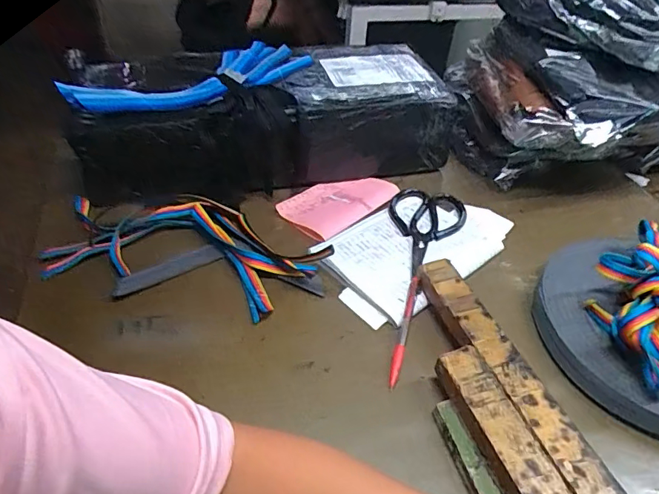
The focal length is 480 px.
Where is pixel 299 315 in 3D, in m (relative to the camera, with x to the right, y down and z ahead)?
(-0.033, 0.076, 0.538)

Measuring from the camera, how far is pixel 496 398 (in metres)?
0.419

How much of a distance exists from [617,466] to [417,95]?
1.635 feet

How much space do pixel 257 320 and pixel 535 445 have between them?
292 millimetres

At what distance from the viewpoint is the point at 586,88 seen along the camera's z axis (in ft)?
1.955

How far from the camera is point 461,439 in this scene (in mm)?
413

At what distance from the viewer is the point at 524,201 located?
27.88 inches

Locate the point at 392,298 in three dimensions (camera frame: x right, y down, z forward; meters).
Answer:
(0.070, 0.057, 0.539)

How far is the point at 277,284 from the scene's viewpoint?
56.9 cm

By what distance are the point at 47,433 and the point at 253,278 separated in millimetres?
338

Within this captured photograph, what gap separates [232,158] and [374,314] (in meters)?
0.296

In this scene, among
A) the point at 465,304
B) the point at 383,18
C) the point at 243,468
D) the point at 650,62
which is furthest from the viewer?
the point at 383,18

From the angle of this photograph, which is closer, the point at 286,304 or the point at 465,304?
the point at 465,304

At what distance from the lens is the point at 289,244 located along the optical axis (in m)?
0.663

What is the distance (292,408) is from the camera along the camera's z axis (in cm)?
46.4

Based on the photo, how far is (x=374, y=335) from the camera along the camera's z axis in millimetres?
519

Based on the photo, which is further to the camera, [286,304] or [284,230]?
[284,230]

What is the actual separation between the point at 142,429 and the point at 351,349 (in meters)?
0.261

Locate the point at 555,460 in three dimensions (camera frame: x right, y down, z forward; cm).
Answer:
(17.7, 16.7, 37.9)

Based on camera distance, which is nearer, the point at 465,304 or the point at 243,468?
the point at 243,468

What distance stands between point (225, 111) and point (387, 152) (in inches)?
9.42

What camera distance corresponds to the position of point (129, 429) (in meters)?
0.268

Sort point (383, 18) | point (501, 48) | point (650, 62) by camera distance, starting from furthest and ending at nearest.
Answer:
point (383, 18), point (501, 48), point (650, 62)
